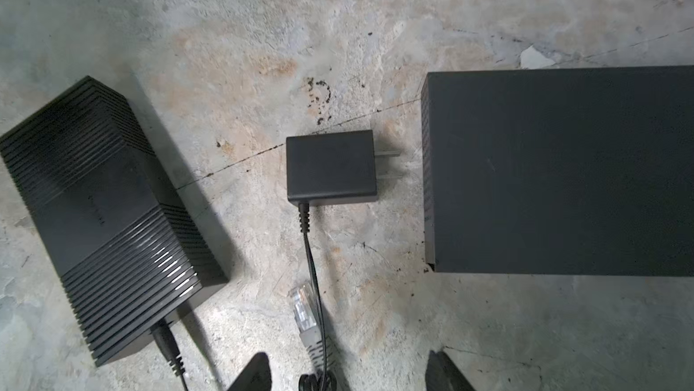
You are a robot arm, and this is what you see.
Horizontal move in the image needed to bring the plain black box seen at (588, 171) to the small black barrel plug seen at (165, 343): left.
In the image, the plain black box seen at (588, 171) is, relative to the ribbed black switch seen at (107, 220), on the right.
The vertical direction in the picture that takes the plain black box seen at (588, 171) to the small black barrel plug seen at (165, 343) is down.
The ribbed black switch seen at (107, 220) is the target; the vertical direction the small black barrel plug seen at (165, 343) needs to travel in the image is up.
